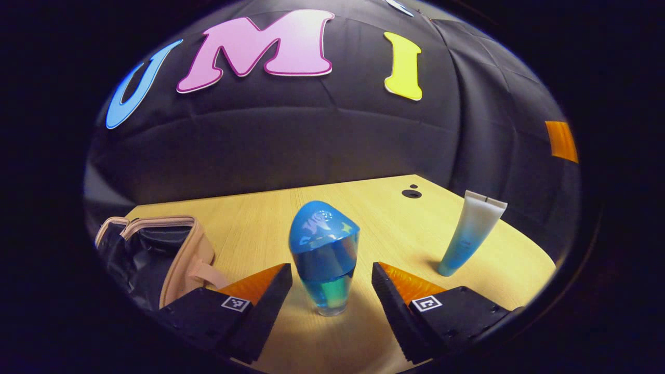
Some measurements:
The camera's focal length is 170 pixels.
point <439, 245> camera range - 225 mm
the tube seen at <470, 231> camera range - 123 mm
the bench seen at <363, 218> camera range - 320 mm
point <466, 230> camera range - 127 mm
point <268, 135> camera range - 345 mm
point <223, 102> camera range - 256 mm
